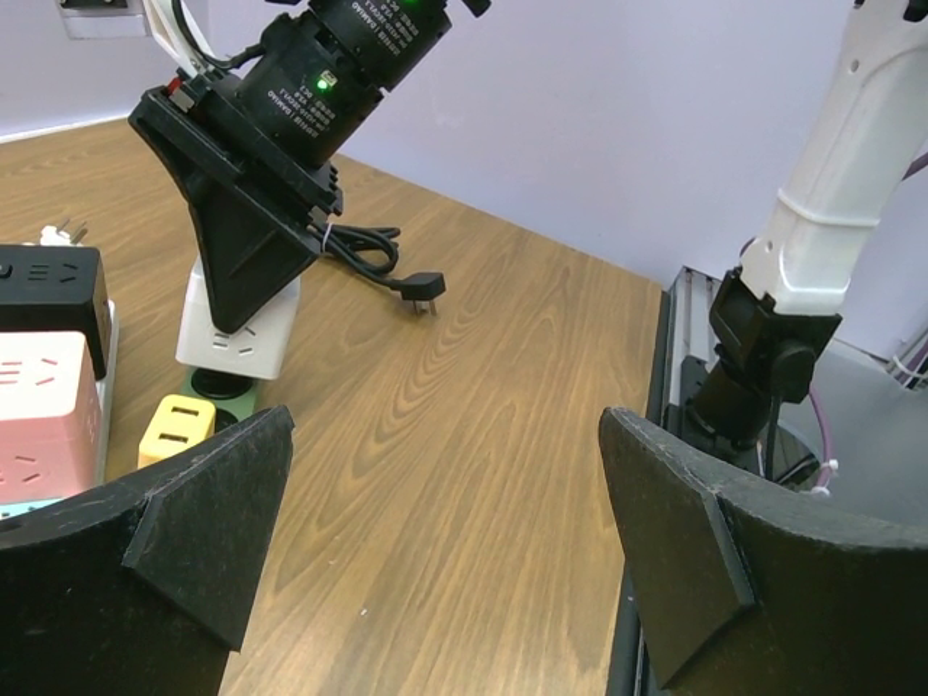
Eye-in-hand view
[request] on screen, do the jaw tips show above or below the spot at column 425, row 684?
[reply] In the picture, the jaw tips are above the spot at column 425, row 684.
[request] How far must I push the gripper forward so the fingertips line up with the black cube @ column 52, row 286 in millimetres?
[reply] Looks like 143mm.
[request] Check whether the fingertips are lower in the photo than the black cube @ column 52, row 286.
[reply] Yes.
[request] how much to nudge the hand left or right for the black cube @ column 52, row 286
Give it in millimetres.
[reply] Estimate: 221mm left.
